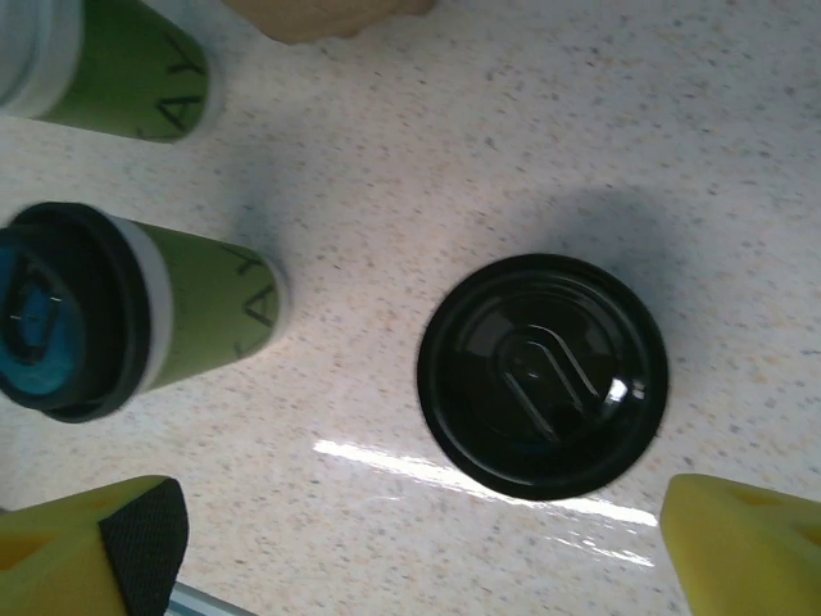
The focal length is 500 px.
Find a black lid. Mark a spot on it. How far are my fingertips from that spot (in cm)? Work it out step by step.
Where the fingertips would meet: at (419, 499), depth ≈ 9.3 cm
Black lid: at (72, 327), depth ≈ 17.8 cm
Ahead = object depth - fingertip depth = 17.8 - 9.3 = 8.5 cm
Right of the fingertips ≈ -12.3 cm
Down from the fingertips ≈ -2.9 cm
Straight-line distance = √(ahead² + right² + down²) = √(8.5² + (-12.3)² + (-2.9)²) = 15.2 cm
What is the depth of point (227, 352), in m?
0.250
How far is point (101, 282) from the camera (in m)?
0.181
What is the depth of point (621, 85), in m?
0.217
